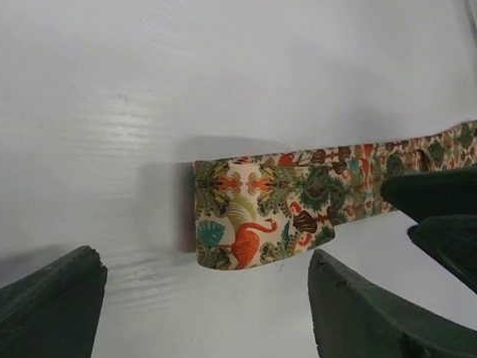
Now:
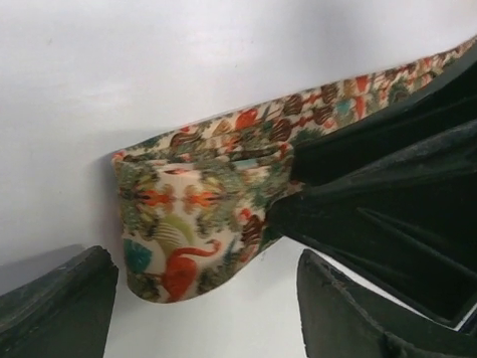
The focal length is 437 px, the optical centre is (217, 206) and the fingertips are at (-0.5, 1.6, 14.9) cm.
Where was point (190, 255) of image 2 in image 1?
[253, 229]
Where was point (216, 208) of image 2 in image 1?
[272, 193]
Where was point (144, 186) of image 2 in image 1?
[218, 175]
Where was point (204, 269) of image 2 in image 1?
[265, 242]
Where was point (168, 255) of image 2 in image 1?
[236, 229]
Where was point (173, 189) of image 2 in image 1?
[239, 176]
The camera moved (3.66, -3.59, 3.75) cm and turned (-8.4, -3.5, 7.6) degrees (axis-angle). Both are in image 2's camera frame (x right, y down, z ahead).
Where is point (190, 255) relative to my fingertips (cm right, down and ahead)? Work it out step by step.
In image 1: (253, 229)
Lens distortion: small
Without the rotation = (253, 229) rotated by (8.4, 3.5, -7.6) degrees = (279, 158)
Parallax in y = 158 − 255 = -97 px
Pixels from centre = 158 − 206 = -48 px
Depth = (focal length × move down − pixels from centre × move ahead) ÷ parallax = (437 × (-3.59) − (-48) × 3.75) ÷ (-97) = (-1568.83 − (-180)) ÷ (-97) = -1388.83 ÷ (-97) = 14.3 cm
Right of the camera = (x − centre x) × depth ÷ focal length = (190 − 217) × 14.3 ÷ 437 = -0.9 cm
Down from the camera = (y − centre y) × depth ÷ focal length = (255 − 206) × 14.3 ÷ 437 = 1.6 cm
From the fingertips = (right, down, depth) − fingertips = (-0.9, 1.6, 14.3) − (-0.5, 1.6, 14.9) = (-0.4, 0.0, -0.6) cm
Is that point where the fingertips would close? yes
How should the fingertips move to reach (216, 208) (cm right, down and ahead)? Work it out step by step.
In image 1: (272, 193)
Lens distortion: small
Without the rotation = (272, 193) rotated by (8.4, 3.5, -7.6) degrees = (294, 119)
Parallax in y = 119 − 208 = -89 px
Pixels from centre = 119 − 206 = -87 px
Depth = (focal length × move down − pixels from centre × move ahead) ÷ parallax = (437 × (-3.59) − (-87) × 3.75) ÷ (-89) = (-1568.83 − (-326.25)) ÷ (-89) = -1242.58 ÷ (-89) = 14.0 cm
Right of the camera = (x − centre x) × depth ÷ focal length = (216 − 217) × 14.0 ÷ 437 = 0.0 cm
Down from the camera = (y − centre y) × depth ÷ focal length = (208 − 206) × 14.0 ÷ 437 = 0.1 cm
From the fingertips = (right, down, depth) − fingertips = (0.0, 0.1, 14.0) − (-0.5, 1.6, 14.9) = (0.5, -1.5, -0.9) cm
Is that point where the fingertips would close? no
